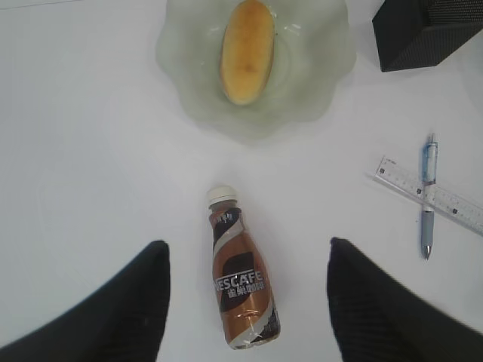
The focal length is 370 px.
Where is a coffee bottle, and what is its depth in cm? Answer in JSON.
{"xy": [241, 286], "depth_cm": 36.9}
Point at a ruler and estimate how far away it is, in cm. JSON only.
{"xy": [430, 196], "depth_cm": 43.7}
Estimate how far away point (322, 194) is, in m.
0.444
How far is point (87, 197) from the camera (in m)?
0.437
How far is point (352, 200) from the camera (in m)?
0.443
